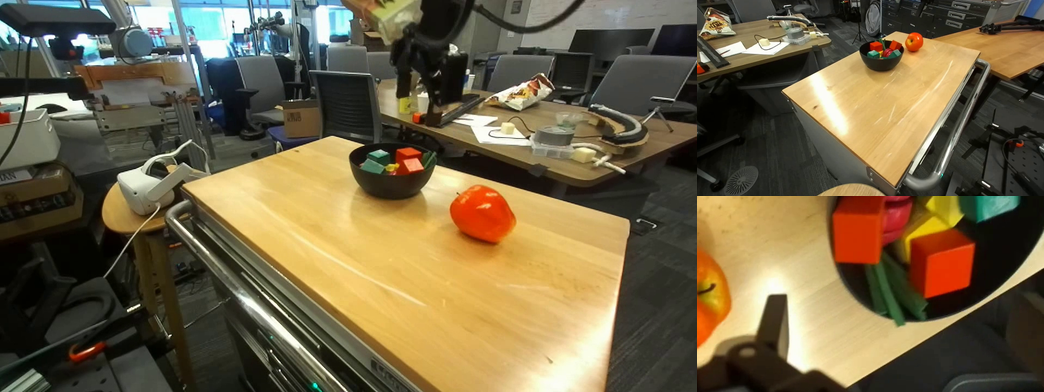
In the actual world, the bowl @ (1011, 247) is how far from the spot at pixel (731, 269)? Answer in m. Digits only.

0.219

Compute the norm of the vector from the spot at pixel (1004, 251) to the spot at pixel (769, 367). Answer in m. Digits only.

0.264

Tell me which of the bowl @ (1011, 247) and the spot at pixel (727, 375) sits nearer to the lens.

spot at pixel (727, 375)

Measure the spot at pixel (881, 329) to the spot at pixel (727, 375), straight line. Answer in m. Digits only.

0.281

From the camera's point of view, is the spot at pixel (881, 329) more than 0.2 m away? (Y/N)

Y

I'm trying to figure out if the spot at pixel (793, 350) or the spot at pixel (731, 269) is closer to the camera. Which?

spot at pixel (731, 269)

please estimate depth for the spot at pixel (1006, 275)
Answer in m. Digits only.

0.322

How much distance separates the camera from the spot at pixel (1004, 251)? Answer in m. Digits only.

0.326

